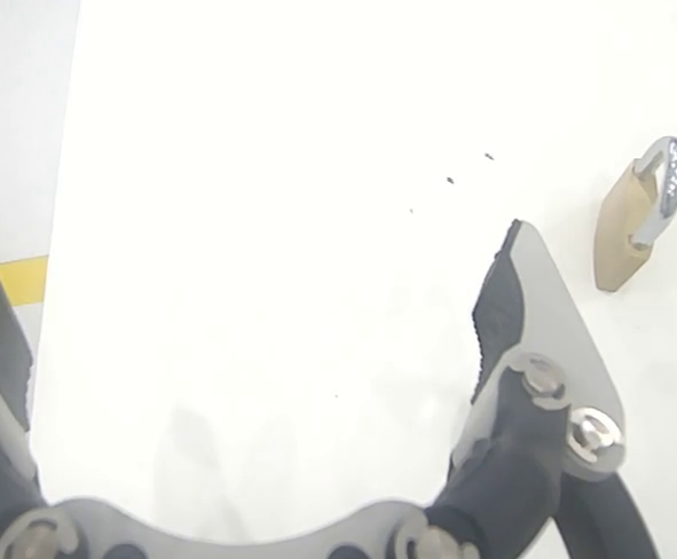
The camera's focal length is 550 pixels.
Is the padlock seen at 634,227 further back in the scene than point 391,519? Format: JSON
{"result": true}
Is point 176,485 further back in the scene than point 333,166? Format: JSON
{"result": false}
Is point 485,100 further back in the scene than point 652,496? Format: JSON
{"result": true}
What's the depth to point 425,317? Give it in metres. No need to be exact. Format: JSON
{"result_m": 0.24}
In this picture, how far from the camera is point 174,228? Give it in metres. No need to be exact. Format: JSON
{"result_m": 0.27}
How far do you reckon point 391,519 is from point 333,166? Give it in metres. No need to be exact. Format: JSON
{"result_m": 0.22}
